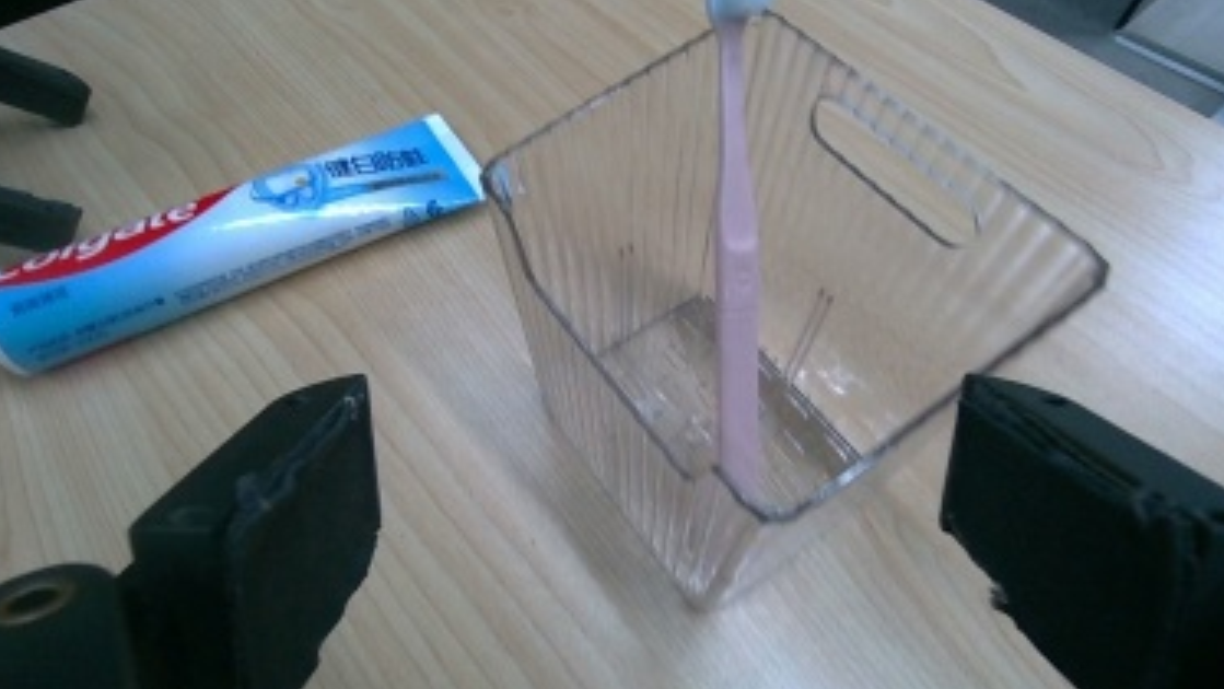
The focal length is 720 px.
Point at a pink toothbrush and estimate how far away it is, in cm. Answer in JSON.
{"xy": [736, 339], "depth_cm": 19.9}
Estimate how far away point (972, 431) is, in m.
0.082
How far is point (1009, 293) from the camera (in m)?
0.170
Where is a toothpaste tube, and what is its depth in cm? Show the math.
Pixel: (109, 287)
Edge pixels: (173, 206), (208, 302)
Apparent size = sqrt((208 - 173)^2 + (302 - 206)^2) = 102 px
Physical size: about 3.8 cm
Distance = focal length * physical size / apparent size = 720 * 3.8 / 102 = 26.8 cm
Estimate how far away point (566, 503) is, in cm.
24.0
